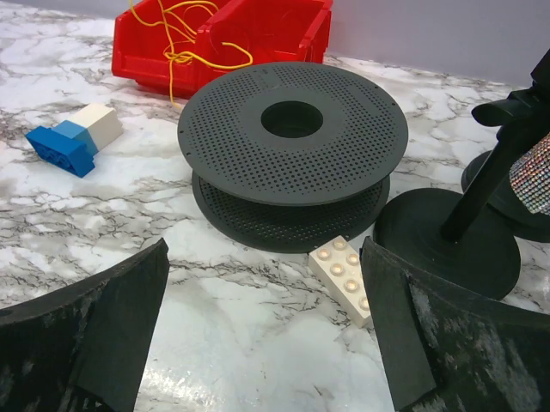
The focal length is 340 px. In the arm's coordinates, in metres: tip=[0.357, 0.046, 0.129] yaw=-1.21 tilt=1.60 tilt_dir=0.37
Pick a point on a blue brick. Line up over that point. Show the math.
Blue brick: pixel (64, 152)
Going straight down, the gripper lands at: (268, 347)
Gap right in the image ≈ -0.199 m
Gap up in the image ≈ 0.170 m
Image right, in the arm's axes = (cos(yaw), sin(yaw)) = (cos(-1.21), sin(-1.21)) = (0.353, -0.936)
Image up, in the arm's axes = (-sin(yaw), cos(yaw)) = (0.936, 0.353)
Move = gap right * image right + gap up * image up = -0.199 * (0.353, -0.936) + 0.170 * (0.936, 0.353) = (0.089, 0.246) m
New position = tip + move = (0.357, 0.046) + (0.089, 0.246) = (0.446, 0.292) m
Length of the move = sqrt(0.089^2 + 0.246^2) = 0.262 m
Lined up to begin with (within 0.02 m)? 0.262 >= 0.02, so no
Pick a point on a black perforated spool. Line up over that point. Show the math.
Black perforated spool: pixel (281, 229)
Going straight down, the gripper lands at: (268, 347)
Gap right in the image ≈ 0.010 m
Gap up in the image ≈ 0.090 m
Image right, in the arm's axes = (cos(yaw), sin(yaw)) = (cos(-1.21), sin(-1.21)) = (0.353, -0.936)
Image up, in the arm's axes = (-sin(yaw), cos(yaw)) = (0.936, 0.353)
Move = gap right * image right + gap up * image up = 0.010 * (0.353, -0.936) + 0.090 * (0.936, 0.353) = (0.088, 0.022) m
New position = tip + move = (0.357, 0.046) + (0.088, 0.022) = (0.445, 0.068) m
Length of the move = sqrt(0.088^2 + 0.022^2) = 0.091 m
Lined up to begin with (within 0.02 m)? 0.091 >= 0.02, so no
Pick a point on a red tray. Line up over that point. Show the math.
Red tray: pixel (279, 30)
Going straight down, the gripper lands at: (268, 347)
Gap right in the image ≈ 0.011 m
Gap up in the image ≈ 0.430 m
Image right, in the arm's axes = (cos(yaw), sin(yaw)) = (cos(-1.21), sin(-1.21)) = (0.353, -0.936)
Image up, in the arm's axes = (-sin(yaw), cos(yaw)) = (0.936, 0.353)
Move = gap right * image right + gap up * image up = 0.011 * (0.353, -0.936) + 0.430 * (0.936, 0.353) = (0.406, 0.141) m
New position = tip + move = (0.357, 0.046) + (0.406, 0.141) = (0.763, 0.187) m
Length of the move = sqrt(0.406^2 + 0.141^2) = 0.430 m
Lined up to begin with (within 0.02 m)? 0.430 >= 0.02, so no
